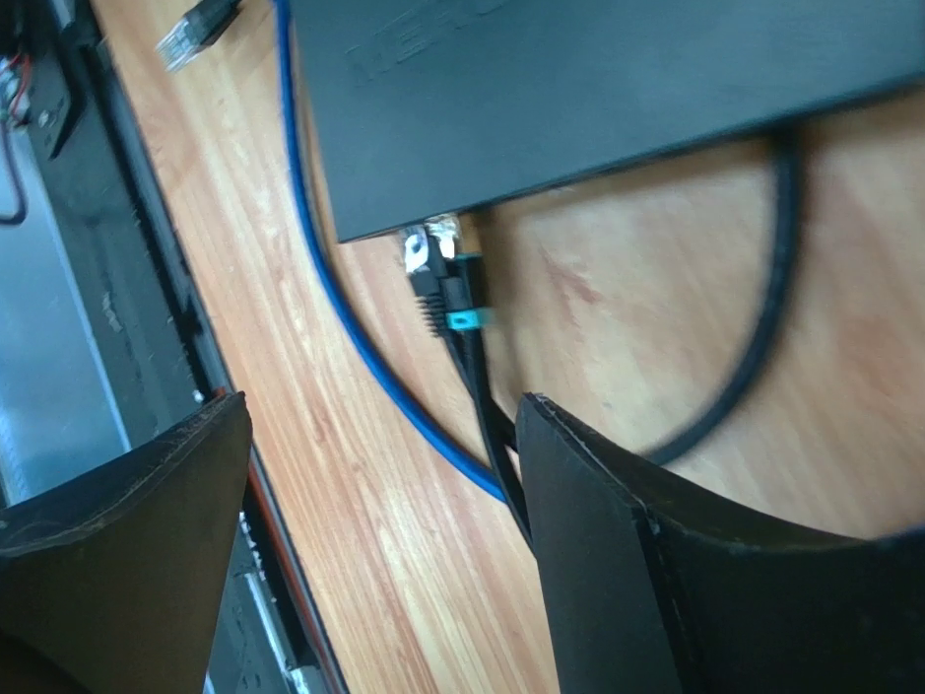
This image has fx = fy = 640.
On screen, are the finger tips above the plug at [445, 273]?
no
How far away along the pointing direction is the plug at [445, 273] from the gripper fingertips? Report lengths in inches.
around 2.1 inches
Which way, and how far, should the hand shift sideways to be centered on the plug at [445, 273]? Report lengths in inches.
right 0.8 inches
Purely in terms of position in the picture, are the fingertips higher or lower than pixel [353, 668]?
higher
